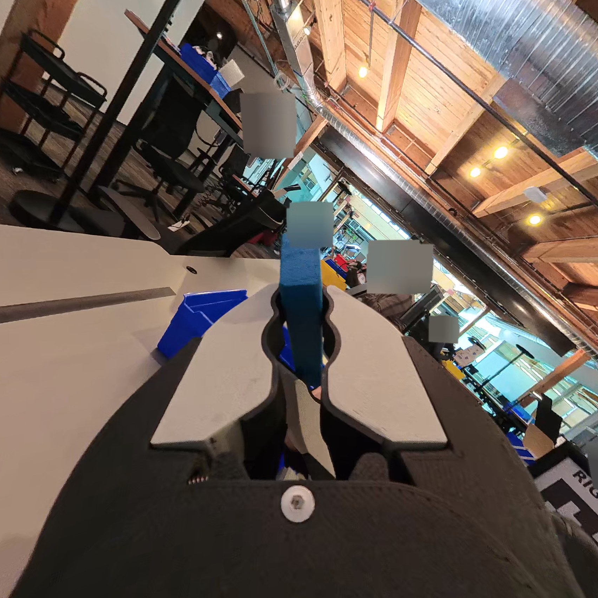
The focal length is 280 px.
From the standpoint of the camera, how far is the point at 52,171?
6.438ft

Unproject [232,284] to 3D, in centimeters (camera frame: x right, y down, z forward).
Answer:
(-22.3, -4.6, 97.1)

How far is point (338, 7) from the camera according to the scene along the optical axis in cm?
407.5

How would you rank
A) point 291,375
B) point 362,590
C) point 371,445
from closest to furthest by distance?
point 362,590, point 371,445, point 291,375

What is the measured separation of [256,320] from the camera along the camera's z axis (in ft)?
0.33

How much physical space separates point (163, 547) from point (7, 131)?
114.47 inches

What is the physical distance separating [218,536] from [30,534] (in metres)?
0.28

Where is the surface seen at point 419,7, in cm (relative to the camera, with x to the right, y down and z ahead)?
(130.5, -312.0, 311.4)

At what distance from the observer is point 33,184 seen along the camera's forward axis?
6.186 feet

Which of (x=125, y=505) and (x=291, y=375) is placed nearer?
(x=125, y=505)

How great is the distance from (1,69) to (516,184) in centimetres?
584.6

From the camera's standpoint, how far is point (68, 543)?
4.7 cm

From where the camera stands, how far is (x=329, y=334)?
0.328ft

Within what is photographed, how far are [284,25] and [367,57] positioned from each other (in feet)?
4.88

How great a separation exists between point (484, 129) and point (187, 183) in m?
4.01

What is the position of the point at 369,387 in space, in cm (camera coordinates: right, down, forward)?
(1.9, 2.4, 7.5)

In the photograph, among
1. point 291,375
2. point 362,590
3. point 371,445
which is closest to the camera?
point 362,590

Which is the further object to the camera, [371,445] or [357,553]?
[371,445]

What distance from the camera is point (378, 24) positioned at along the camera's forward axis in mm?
3869

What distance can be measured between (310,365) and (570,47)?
2.60m

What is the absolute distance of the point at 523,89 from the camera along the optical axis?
6.354 ft

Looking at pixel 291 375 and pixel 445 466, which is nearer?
pixel 445 466

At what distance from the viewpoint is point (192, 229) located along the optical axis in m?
3.32
